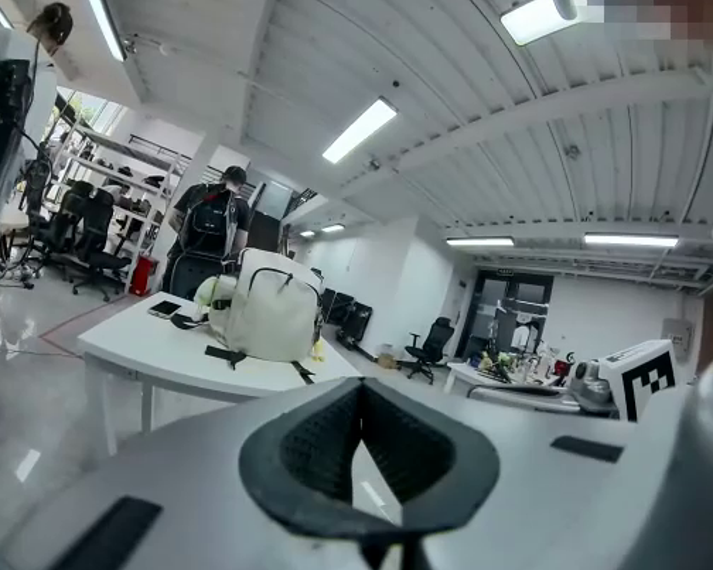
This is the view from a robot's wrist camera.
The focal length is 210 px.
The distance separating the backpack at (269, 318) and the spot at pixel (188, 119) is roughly 13.3 feet.
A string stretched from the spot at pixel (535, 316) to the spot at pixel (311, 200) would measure 18.9 feet.
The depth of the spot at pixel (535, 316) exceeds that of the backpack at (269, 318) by 10.4 feet.
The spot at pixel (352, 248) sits 17.0 feet from the camera.
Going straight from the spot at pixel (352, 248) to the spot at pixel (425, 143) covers 10.9 feet.
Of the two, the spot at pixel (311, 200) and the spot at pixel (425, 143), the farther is the spot at pixel (311, 200).
